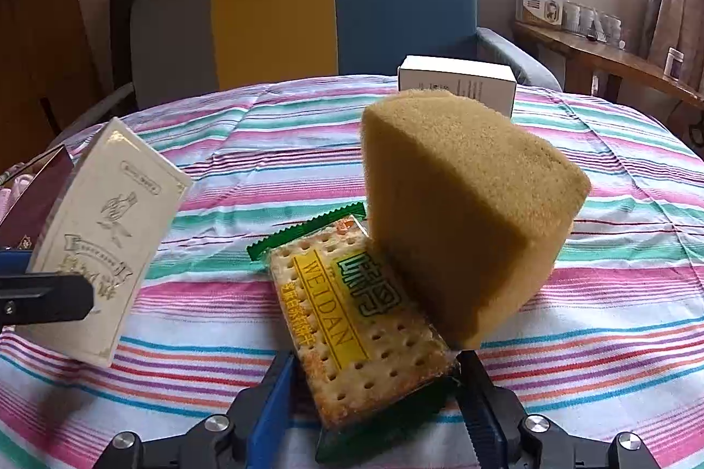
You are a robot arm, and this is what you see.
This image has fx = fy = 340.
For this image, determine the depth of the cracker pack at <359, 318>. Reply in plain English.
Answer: In camera coordinates, the cracker pack at <359, 318> has a depth of 11.9 centimeters.
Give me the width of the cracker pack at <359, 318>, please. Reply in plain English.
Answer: The cracker pack at <359, 318> is approximately 4.5 centimeters in width.
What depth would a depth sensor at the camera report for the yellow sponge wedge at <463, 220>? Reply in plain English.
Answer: In camera coordinates, the yellow sponge wedge at <463, 220> has a depth of 9.0 centimeters.
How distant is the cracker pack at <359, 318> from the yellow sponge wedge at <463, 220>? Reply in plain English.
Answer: The cracker pack at <359, 318> lies at a distance from the yellow sponge wedge at <463, 220> of about 5.2 centimeters.
